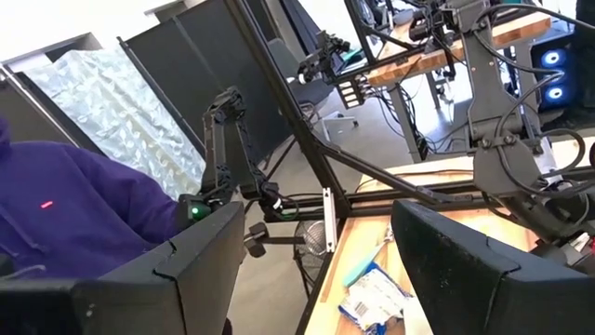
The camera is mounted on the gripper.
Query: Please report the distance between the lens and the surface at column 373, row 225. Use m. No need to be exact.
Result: 0.72 m
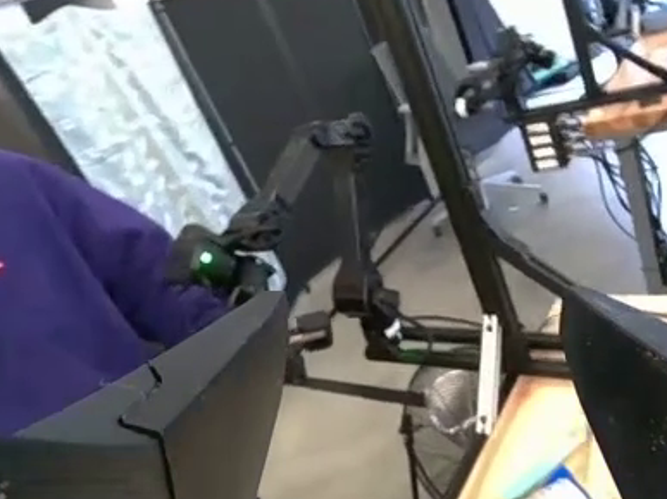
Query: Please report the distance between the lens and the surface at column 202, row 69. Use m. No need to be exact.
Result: 2.94 m
